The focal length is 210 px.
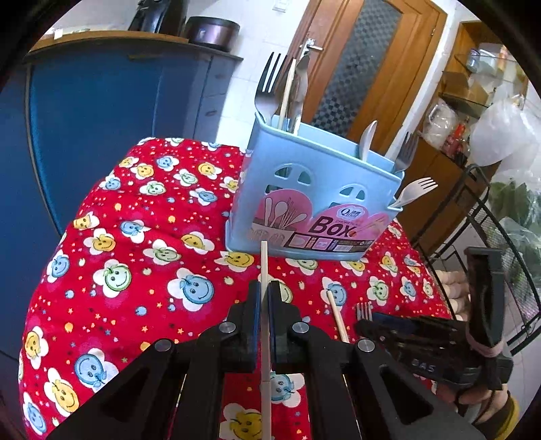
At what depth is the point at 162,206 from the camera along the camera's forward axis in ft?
0.778

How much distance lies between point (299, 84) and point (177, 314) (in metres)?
0.231

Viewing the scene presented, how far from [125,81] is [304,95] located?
527 mm

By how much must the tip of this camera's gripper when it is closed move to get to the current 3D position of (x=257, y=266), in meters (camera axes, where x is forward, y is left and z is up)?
(0.071, 0.008, 0.001)

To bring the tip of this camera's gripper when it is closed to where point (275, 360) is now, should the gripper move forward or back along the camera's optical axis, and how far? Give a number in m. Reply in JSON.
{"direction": "back", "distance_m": 0.065}

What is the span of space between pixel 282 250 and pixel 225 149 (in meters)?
0.252

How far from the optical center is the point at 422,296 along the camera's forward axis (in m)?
0.254

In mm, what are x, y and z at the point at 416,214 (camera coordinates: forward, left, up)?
(849, -748, 86)

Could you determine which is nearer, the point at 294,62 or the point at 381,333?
the point at 294,62

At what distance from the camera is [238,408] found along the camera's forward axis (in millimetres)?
112

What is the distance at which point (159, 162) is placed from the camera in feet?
0.980

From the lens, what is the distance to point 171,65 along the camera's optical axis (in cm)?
49.2

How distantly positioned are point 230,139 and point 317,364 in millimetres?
1536

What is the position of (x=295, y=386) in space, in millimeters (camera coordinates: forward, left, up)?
(137, -24, -127)

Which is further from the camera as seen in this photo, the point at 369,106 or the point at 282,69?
the point at 369,106

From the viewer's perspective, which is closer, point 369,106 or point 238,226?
point 238,226

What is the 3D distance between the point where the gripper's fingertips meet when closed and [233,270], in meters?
0.070

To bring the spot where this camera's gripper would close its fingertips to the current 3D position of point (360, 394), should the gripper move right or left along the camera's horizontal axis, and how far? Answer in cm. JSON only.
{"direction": "right", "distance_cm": 3.2}

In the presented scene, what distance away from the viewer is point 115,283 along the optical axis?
0.142m

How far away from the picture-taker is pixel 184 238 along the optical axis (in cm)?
22.0

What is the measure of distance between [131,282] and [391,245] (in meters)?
0.399

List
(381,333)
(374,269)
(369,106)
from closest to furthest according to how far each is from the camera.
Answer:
(381,333) → (374,269) → (369,106)

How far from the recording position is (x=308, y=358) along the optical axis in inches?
2.49

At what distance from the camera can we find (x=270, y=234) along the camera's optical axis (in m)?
0.206

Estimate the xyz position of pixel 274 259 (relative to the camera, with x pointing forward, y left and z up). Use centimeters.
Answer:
(21.6, -0.8, -2.8)

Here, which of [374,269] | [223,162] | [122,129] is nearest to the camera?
[374,269]

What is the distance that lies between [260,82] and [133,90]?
528 mm
